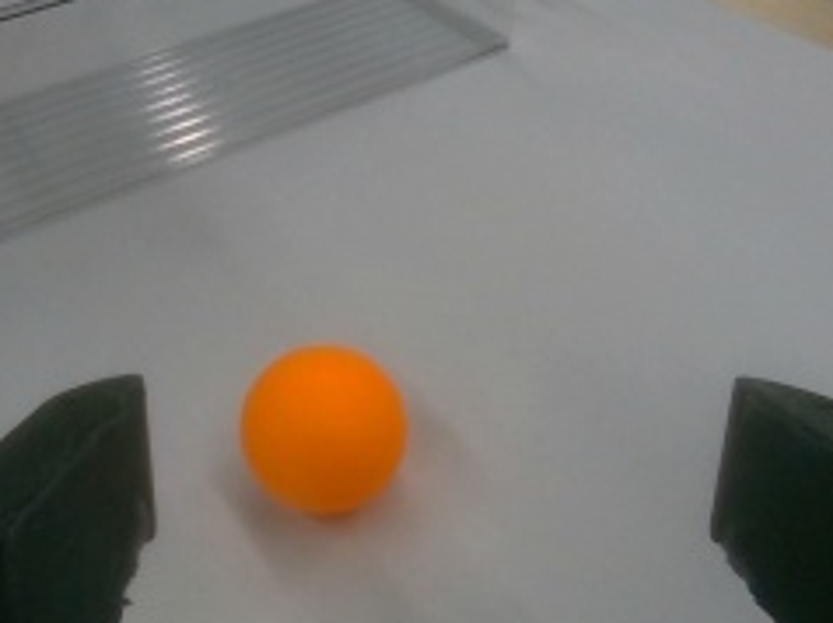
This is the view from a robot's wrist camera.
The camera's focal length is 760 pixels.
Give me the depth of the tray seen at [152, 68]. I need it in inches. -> Maybe 12.9 in.
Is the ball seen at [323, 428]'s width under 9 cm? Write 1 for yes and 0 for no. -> 1
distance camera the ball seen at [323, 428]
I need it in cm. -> It's 17.0 cm away.
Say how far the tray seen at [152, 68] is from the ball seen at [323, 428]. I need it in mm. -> I'd say 229 mm.
